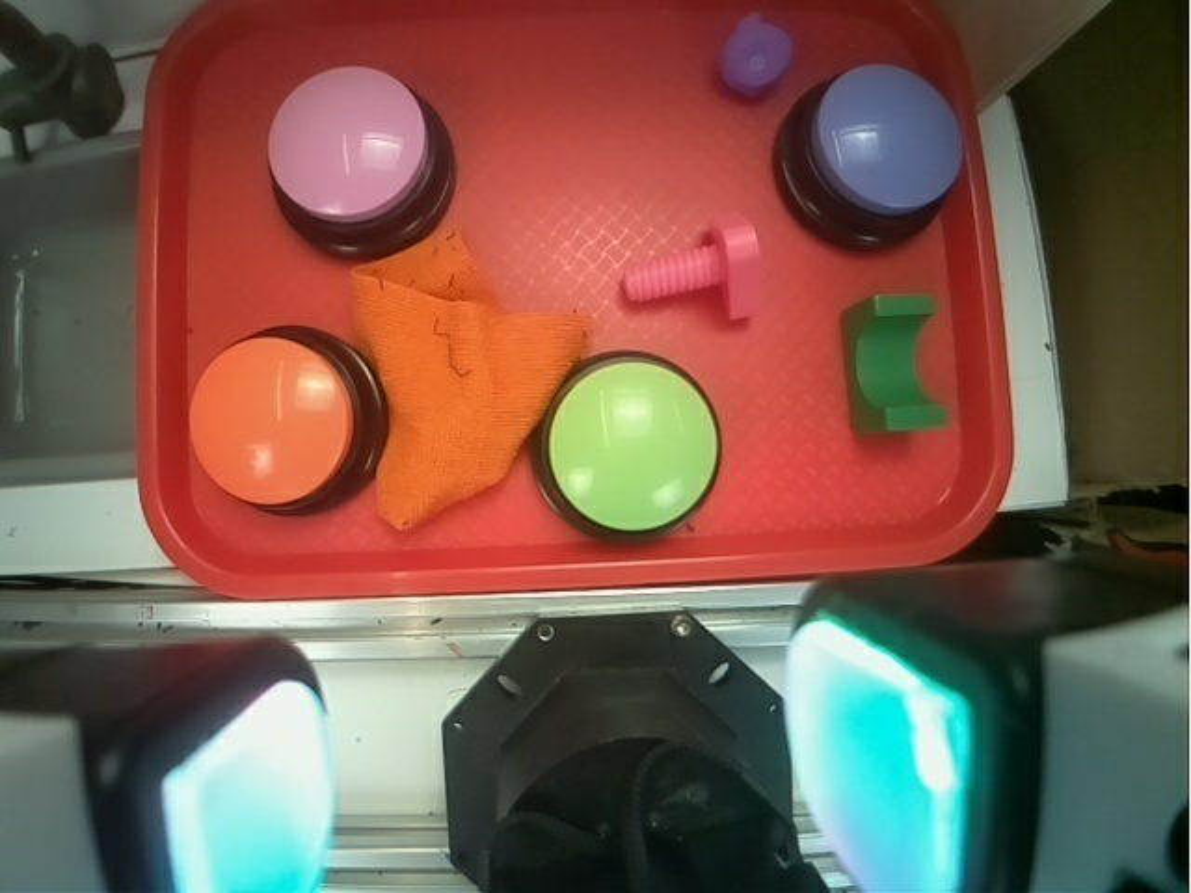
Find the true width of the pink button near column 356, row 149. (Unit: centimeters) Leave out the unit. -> 6.4
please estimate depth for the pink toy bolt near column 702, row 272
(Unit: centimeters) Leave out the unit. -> 26.3
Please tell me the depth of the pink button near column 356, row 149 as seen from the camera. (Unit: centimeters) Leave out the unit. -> 23.6
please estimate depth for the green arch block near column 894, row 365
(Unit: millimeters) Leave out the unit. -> 273
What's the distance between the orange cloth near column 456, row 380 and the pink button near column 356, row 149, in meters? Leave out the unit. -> 0.099
